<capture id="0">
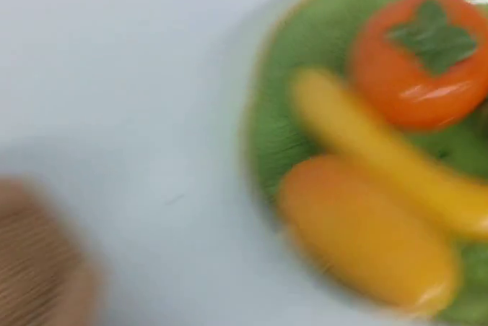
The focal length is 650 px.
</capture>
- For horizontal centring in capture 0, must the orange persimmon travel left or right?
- Left.
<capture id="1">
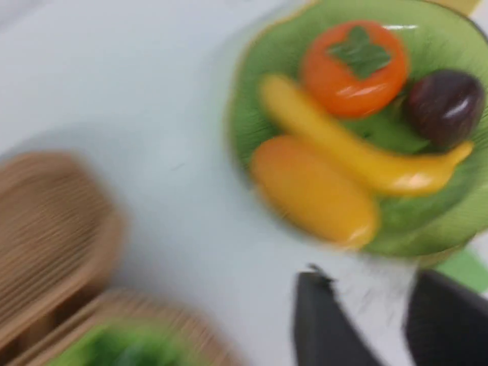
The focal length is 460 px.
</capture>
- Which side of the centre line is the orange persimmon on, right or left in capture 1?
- Right.
